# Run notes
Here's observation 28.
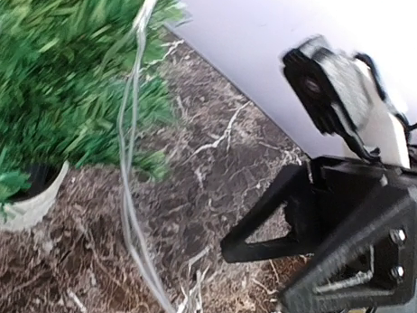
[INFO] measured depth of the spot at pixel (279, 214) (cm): 41.8
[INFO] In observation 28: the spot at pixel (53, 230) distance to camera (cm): 25.8
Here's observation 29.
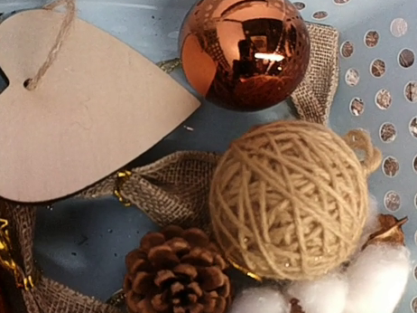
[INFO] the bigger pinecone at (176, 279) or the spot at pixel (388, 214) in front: bigger pinecone at (176, 279)
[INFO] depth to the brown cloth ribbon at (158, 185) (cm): 10.4
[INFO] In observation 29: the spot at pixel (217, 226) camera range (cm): 9.2
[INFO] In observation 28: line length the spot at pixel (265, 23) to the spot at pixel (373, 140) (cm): 46.2
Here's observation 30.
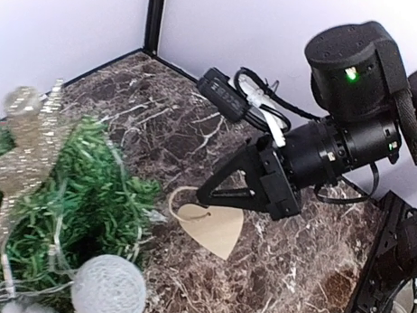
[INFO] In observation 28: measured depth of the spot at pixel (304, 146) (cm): 62.6
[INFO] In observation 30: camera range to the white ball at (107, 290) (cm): 16.5
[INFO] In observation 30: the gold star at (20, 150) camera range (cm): 13.3
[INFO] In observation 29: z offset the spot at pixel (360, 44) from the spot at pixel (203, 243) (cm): 4.0
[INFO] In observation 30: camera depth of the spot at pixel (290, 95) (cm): 67.3
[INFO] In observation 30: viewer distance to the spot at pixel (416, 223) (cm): 38.5
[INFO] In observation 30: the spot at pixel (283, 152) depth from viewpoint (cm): 26.7
